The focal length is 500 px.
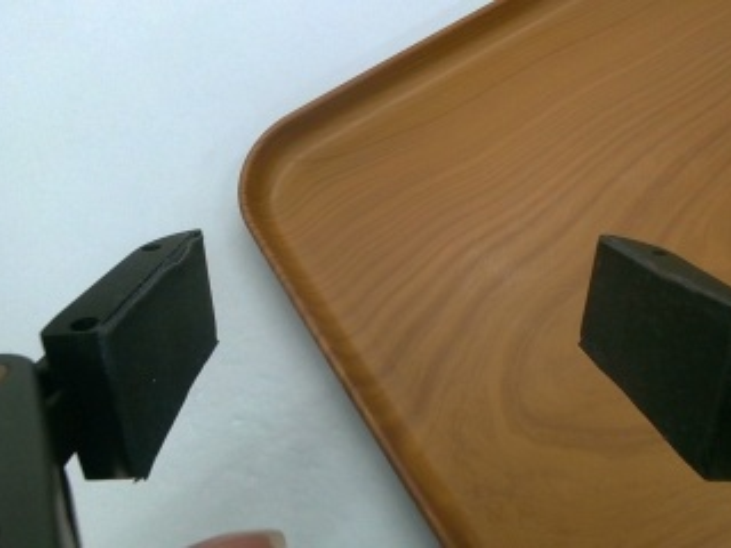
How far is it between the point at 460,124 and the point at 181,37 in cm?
13.4

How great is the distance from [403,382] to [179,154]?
0.126 m

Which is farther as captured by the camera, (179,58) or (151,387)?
(179,58)

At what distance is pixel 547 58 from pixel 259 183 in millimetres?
123

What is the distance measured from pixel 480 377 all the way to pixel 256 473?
0.237 ft

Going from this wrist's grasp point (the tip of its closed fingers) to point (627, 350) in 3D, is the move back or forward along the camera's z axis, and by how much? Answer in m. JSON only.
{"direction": "back", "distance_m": 0.018}

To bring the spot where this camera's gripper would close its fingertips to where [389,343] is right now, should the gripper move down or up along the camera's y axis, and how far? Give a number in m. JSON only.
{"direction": "down", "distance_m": 0.020}

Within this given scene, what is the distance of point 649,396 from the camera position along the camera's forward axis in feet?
0.290

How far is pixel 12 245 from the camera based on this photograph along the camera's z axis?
0.186m

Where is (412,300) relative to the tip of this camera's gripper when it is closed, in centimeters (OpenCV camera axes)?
(0.5, 0.6, 4.9)

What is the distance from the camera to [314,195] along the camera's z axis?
17.9cm

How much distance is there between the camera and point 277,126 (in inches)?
7.03

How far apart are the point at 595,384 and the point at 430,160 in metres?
0.093

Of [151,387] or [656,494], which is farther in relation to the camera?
[656,494]

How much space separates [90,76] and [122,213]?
0.077 metres

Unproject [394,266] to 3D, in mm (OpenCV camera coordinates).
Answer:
(9, -3, 166)

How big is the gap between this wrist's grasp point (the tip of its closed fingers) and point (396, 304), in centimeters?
4.9

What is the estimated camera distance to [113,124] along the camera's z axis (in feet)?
0.673

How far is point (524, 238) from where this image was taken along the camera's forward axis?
0.541 feet

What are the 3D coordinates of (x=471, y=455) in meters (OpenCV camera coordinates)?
(0.030, 0.052, 0.140)

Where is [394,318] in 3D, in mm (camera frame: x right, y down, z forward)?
(9, 14, 158)

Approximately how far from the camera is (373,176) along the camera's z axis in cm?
18.0

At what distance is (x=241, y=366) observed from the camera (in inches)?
6.26

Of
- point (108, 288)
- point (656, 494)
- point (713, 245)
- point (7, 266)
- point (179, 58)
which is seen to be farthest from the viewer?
point (179, 58)

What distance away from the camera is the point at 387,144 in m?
0.185

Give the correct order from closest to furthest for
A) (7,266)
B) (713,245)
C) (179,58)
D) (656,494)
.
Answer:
(656,494) < (713,245) < (7,266) < (179,58)
